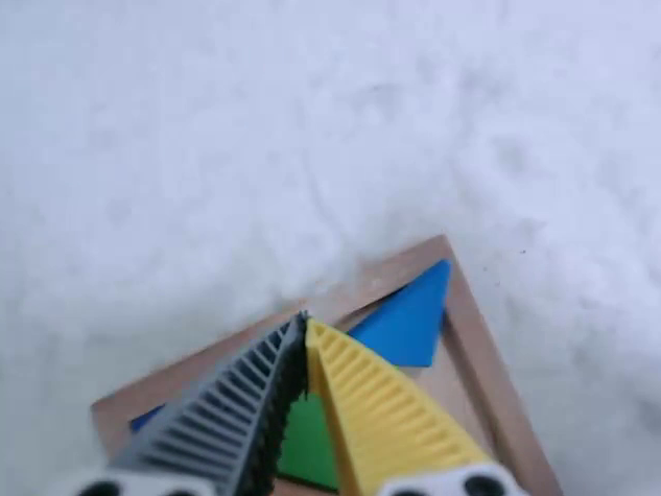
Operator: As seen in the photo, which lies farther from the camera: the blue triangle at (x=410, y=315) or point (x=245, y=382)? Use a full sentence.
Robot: Between the blue triangle at (x=410, y=315) and point (x=245, y=382), the greater distance from the camera belongs to the blue triangle at (x=410, y=315).
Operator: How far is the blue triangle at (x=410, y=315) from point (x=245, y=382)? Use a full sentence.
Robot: The distance from the blue triangle at (x=410, y=315) to point (x=245, y=382) is 6.4 centimetres.
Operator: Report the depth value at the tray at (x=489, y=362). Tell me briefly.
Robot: The depth of the tray at (x=489, y=362) is 15.6 centimetres.
